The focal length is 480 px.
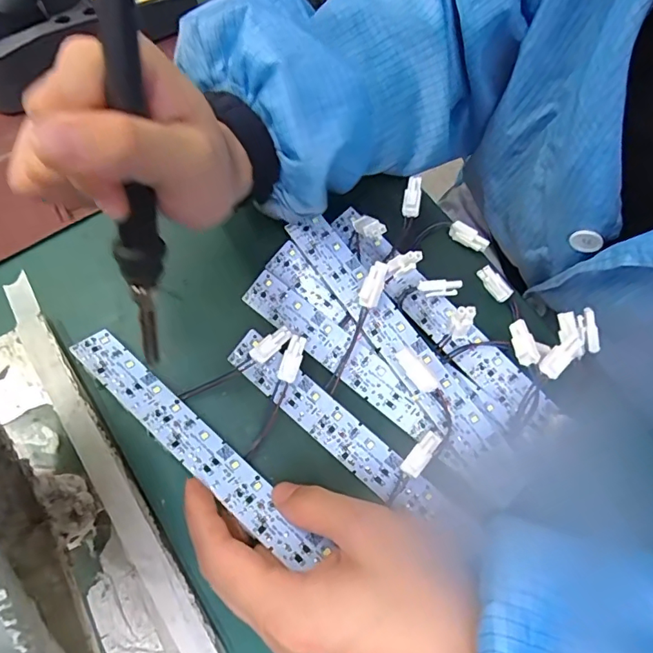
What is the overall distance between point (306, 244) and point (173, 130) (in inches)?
5.03

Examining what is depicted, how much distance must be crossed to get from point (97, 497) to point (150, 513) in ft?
0.102

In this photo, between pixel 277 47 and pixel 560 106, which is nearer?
pixel 277 47

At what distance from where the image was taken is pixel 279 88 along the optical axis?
228 millimetres

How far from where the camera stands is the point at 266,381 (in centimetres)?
28.2

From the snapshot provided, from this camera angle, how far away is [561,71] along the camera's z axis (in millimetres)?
314

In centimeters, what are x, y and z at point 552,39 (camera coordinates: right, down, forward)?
(14.1, -17.9, 30.0)

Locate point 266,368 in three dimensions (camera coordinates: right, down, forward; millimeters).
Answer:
(-35, 25, 282)

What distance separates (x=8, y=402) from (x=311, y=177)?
0.216m

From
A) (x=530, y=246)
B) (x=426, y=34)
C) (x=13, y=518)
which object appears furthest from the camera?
(x=530, y=246)

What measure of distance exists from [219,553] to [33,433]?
0.469 ft

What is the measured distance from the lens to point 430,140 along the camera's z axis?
0.334 m

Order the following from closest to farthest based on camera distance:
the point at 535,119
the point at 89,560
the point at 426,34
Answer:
the point at 89,560, the point at 426,34, the point at 535,119

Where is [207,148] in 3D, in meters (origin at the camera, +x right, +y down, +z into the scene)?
(-0.048, -0.072, 0.195)

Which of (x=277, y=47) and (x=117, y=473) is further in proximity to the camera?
(x=117, y=473)

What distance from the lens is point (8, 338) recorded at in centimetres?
28.9

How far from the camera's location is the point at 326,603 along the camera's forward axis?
0.190m

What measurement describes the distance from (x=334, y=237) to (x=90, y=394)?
173mm

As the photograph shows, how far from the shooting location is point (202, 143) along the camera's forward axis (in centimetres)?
19.3

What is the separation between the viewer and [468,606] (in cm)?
19.1

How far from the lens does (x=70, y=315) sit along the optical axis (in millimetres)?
298

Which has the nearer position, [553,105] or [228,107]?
[228,107]

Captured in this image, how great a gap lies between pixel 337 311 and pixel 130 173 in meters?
0.152
